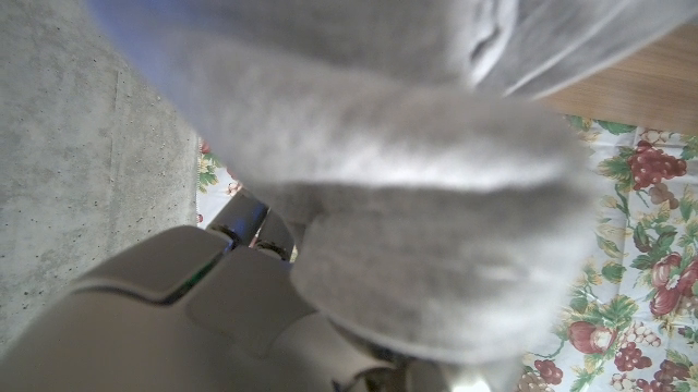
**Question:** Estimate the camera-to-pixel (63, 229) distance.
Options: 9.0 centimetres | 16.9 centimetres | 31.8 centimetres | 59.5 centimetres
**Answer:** 31.8 centimetres

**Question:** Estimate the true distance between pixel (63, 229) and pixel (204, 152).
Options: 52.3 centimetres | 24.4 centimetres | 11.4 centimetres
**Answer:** 24.4 centimetres

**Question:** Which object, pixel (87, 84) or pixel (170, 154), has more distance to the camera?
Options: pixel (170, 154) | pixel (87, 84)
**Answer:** pixel (170, 154)

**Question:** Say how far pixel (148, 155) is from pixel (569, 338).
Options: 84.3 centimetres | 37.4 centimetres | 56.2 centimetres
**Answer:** 84.3 centimetres

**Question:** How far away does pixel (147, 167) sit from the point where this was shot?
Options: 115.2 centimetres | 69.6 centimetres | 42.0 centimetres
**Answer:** 42.0 centimetres

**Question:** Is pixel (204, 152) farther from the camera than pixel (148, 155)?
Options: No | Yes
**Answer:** Yes

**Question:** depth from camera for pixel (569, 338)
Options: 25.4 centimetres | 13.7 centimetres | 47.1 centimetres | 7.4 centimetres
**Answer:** 47.1 centimetres

